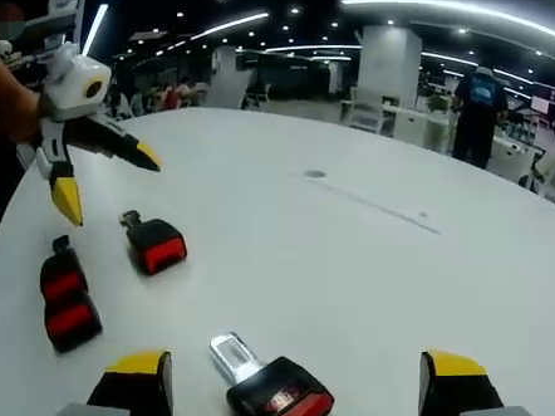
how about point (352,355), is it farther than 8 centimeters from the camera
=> Yes.
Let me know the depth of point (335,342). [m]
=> About 0.184 meters.
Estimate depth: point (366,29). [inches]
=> About 167.2 inches from the camera.
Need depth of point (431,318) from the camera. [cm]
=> Point (431,318) sits about 20.0 centimeters away.
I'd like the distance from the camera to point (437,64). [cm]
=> The depth is 420.9 centimeters.
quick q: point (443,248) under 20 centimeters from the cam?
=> No.
